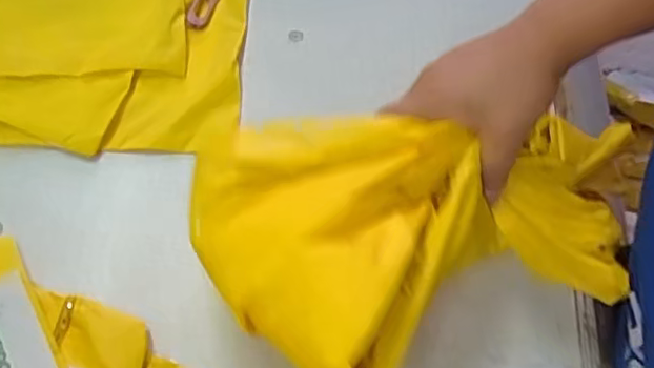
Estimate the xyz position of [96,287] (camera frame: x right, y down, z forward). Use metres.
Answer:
(-0.184, 0.082, 0.498)

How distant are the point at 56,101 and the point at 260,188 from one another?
0.25 m

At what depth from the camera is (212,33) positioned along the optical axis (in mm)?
605

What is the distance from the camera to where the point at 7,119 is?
53.0cm

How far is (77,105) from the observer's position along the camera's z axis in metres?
0.54

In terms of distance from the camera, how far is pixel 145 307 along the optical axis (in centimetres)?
49.3

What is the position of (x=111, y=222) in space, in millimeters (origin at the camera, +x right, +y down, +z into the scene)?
(-179, 32, 519)

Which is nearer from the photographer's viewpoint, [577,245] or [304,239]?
[304,239]

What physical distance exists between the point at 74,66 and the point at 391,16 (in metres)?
0.32

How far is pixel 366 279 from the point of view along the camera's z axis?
34.7 centimetres

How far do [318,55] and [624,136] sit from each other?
301 mm

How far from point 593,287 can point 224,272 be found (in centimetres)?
24.0

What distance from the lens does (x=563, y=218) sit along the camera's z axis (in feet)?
1.44

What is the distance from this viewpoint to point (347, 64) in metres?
0.64

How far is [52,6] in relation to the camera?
0.60 m

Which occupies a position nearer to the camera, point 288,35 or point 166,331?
point 166,331

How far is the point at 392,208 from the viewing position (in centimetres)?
39.8

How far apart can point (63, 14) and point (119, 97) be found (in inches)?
4.76

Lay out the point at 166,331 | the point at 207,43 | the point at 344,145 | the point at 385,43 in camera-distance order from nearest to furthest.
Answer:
the point at 344,145, the point at 166,331, the point at 207,43, the point at 385,43

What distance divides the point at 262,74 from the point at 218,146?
0.674ft

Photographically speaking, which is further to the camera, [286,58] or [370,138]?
[286,58]

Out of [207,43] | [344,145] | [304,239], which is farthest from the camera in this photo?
[207,43]

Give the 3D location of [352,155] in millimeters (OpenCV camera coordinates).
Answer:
(16, -19, 413)
